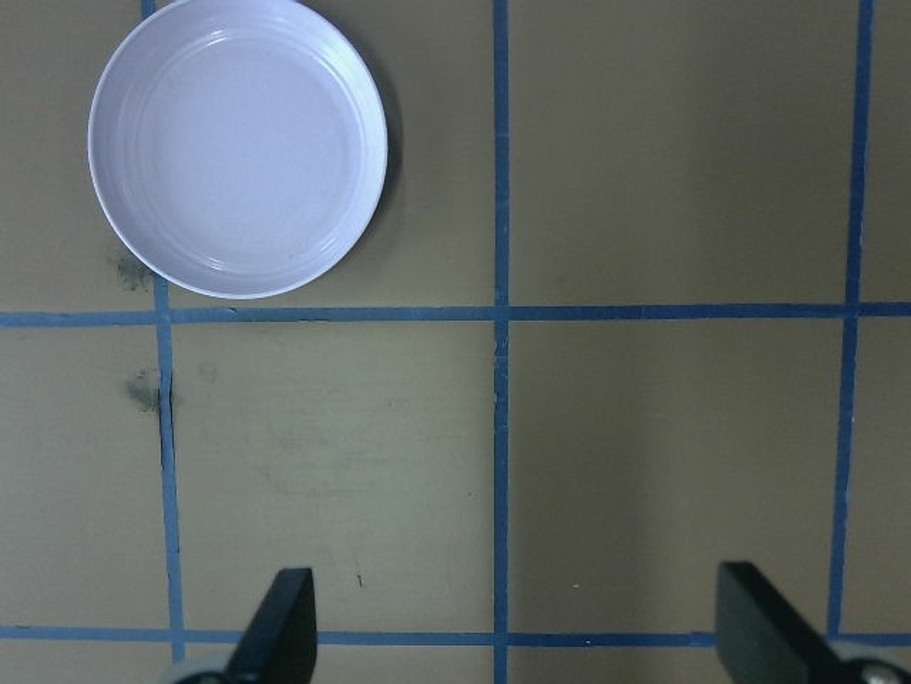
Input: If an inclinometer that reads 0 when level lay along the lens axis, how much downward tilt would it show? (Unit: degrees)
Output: 84
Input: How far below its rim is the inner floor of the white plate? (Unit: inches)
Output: 0.8
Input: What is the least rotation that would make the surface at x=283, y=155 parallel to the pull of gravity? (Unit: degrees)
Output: 90
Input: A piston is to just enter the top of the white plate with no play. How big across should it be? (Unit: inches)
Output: 7.3
